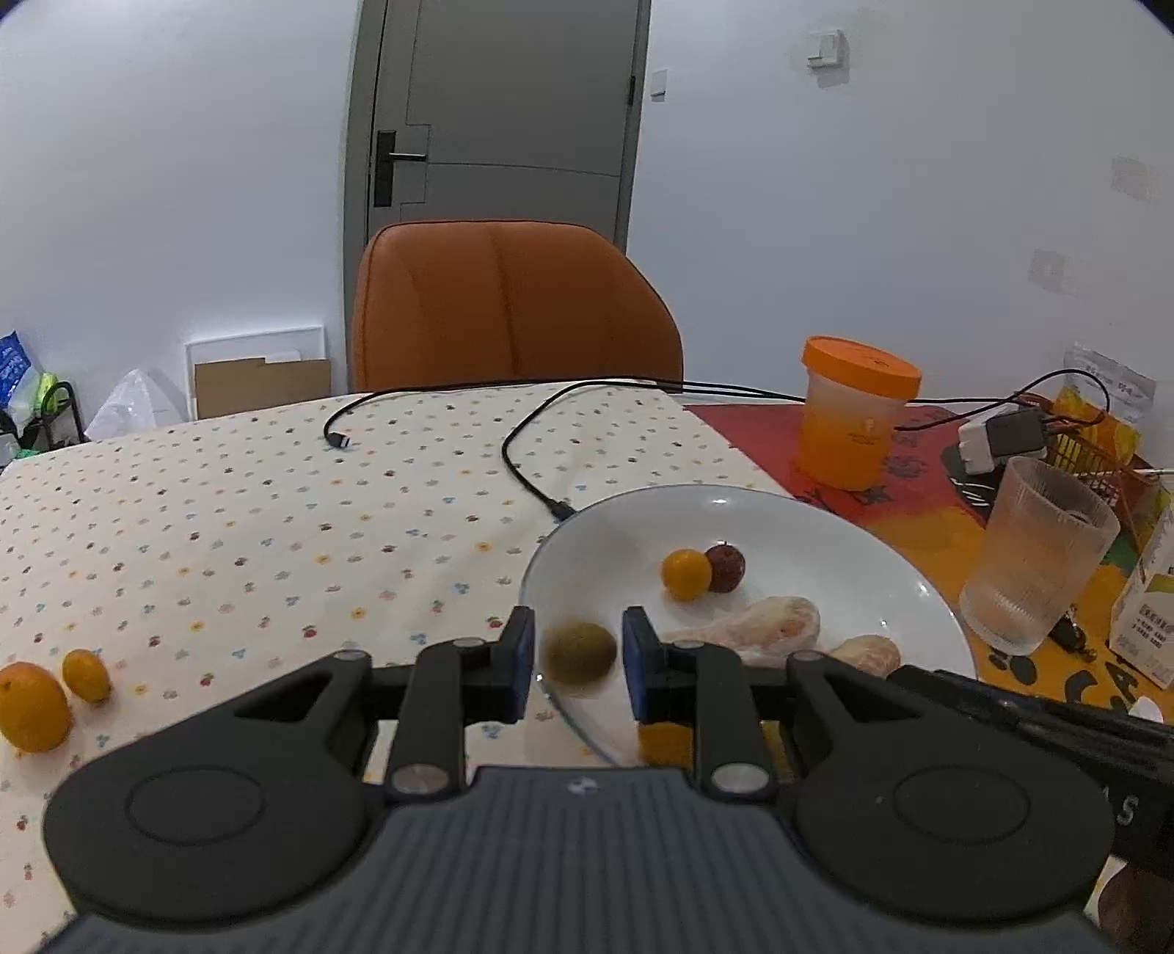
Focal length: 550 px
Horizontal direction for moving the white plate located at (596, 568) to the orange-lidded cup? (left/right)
Right.
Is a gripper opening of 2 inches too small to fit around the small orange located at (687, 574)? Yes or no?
No.
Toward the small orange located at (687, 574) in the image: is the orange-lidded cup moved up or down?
Down.
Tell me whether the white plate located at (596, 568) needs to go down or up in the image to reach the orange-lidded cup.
Up.
